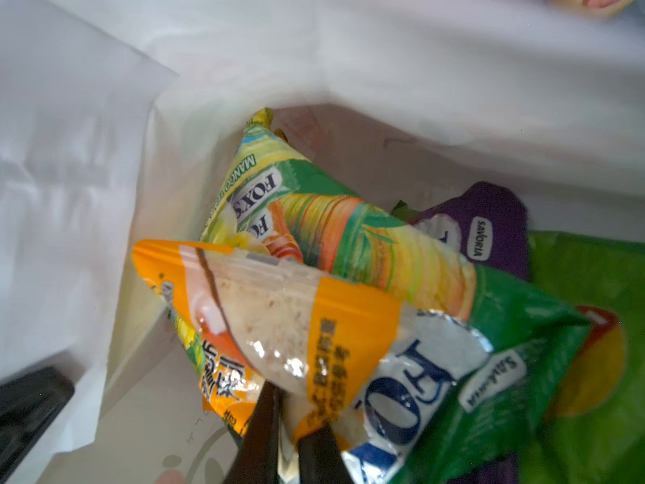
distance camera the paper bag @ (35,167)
Approx. 5.1 centimeters

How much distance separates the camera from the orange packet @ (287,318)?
Approx. 6.7 centimeters

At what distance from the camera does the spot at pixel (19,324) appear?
Approx. 6.2 centimeters

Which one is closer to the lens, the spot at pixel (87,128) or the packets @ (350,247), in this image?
The spot at pixel (87,128)

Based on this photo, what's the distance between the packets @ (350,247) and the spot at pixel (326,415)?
Approx. 4.5 centimeters

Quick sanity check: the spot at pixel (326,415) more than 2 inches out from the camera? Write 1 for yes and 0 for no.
1

